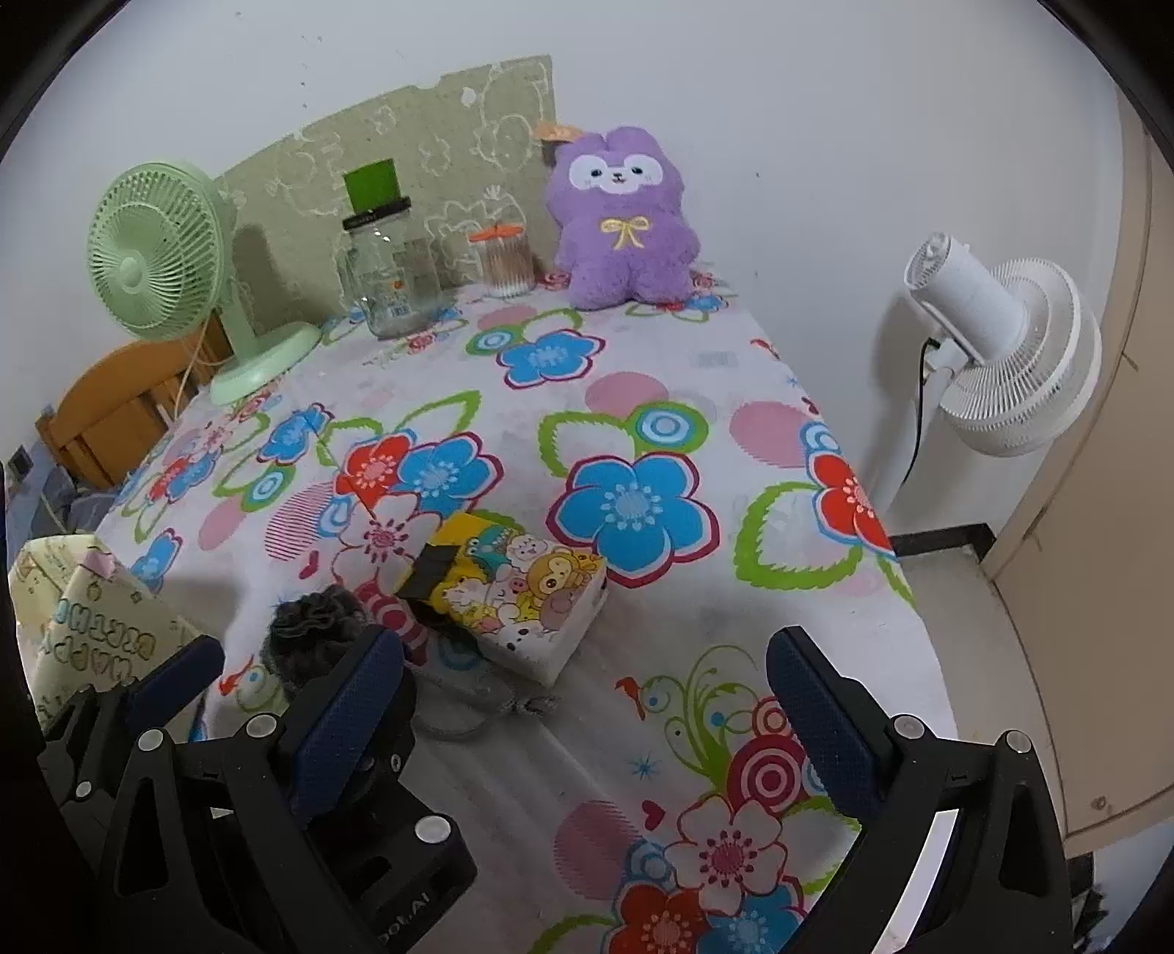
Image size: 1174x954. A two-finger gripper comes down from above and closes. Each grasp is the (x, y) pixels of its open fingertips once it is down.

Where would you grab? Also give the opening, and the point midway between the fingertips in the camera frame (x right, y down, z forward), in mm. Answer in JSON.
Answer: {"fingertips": [[440, 681], [538, 525]], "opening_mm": 84, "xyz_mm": [-38, 39, 182]}

